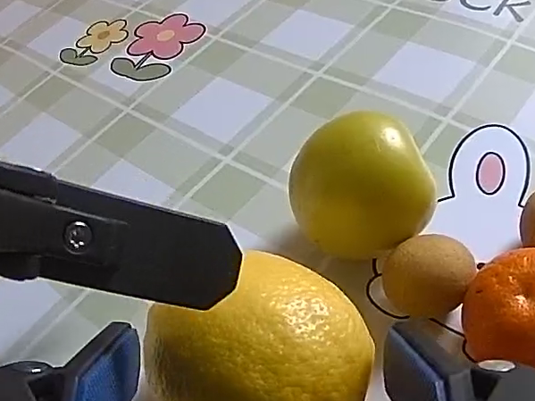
Q1. Could you tell me whether the yellow-green round fruit would fit into a gap 7.1 cm wide? Return a boolean.
A1. True

Q2. At which pixel can you see the big yellow lemon, and how far away, in cm?
A2. x=261, y=359, 15.1 cm

Q3. Where in the image do you see the mandarin, and how far from the camera (in cm)?
A3. x=526, y=306, 16.7 cm

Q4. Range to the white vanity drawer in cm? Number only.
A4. Not in this picture.

